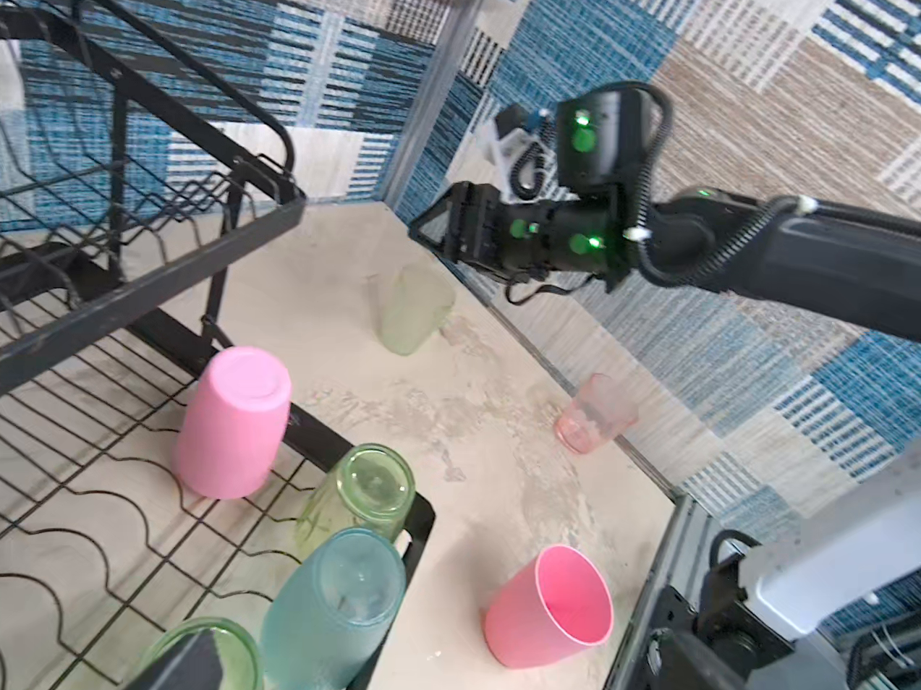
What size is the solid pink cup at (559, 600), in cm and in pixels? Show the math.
Real span ≈ 11.7 cm
Edges: (484, 630), (605, 583)
Span in pixels = sqrt((605 - 484)^2 + (630 - 583)^2) = 130 px
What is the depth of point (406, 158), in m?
0.888
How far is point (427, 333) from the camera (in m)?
0.638
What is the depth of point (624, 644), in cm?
53.7
